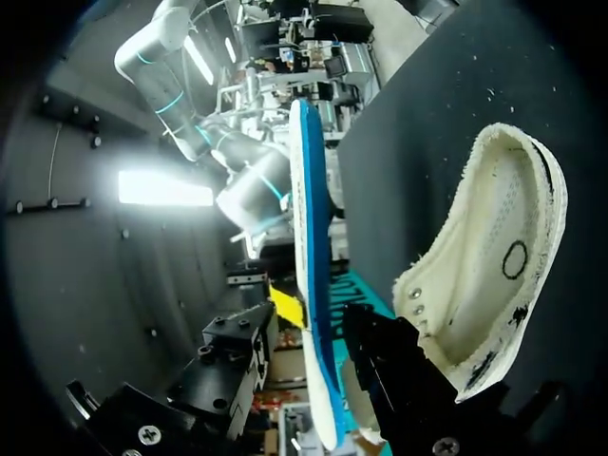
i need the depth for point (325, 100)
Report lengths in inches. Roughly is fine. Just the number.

79

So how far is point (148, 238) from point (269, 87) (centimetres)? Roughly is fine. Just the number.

257

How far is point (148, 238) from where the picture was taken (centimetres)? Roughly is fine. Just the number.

225

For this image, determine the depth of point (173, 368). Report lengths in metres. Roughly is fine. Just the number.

2.21

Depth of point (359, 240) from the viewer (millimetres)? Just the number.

522

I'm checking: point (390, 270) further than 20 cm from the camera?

Yes.

